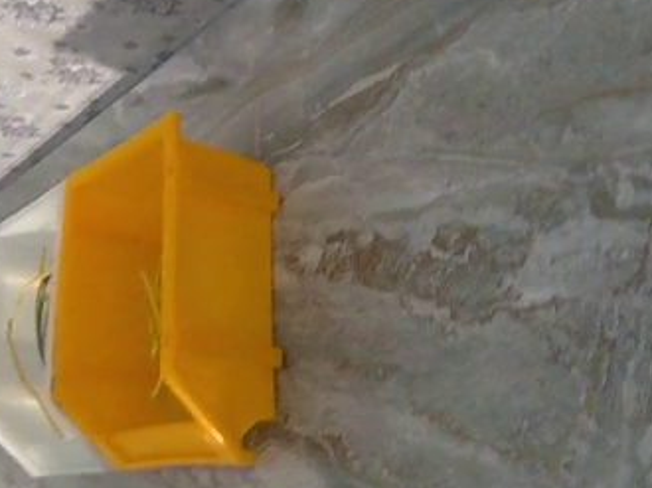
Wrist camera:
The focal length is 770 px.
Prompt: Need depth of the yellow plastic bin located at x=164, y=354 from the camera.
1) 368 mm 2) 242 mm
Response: 1

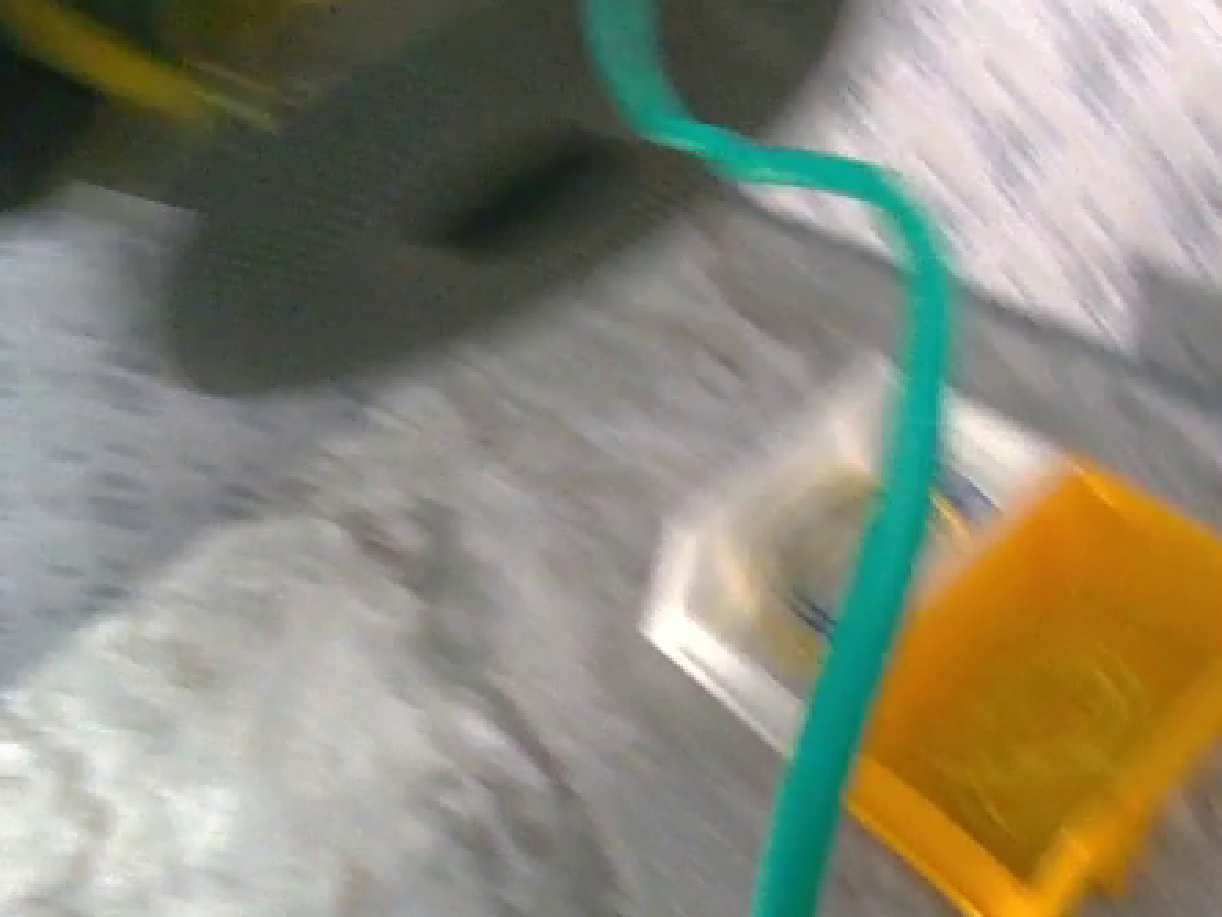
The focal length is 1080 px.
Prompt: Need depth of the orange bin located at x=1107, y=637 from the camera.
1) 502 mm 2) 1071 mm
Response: 1

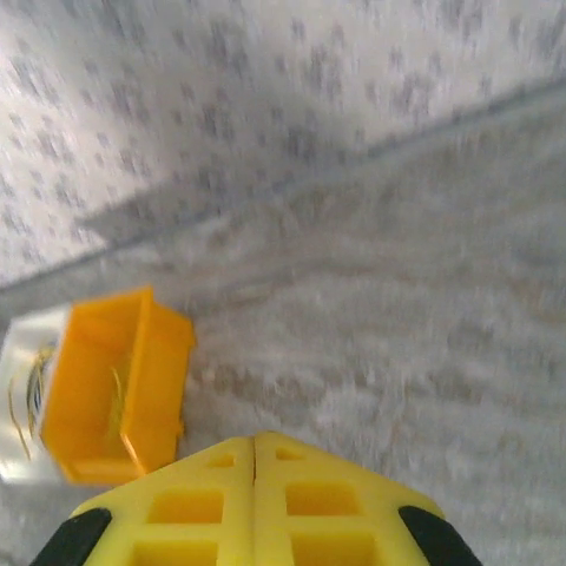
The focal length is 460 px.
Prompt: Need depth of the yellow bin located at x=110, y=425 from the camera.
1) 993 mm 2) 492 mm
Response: 2

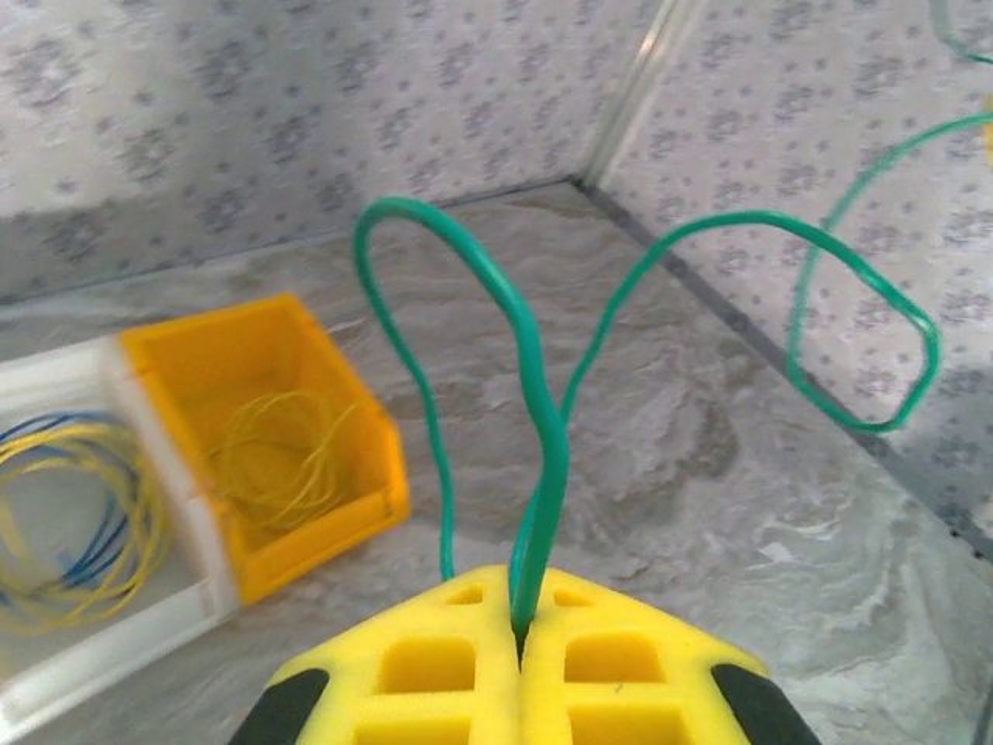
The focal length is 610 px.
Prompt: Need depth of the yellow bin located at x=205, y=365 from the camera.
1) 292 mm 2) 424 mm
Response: 2

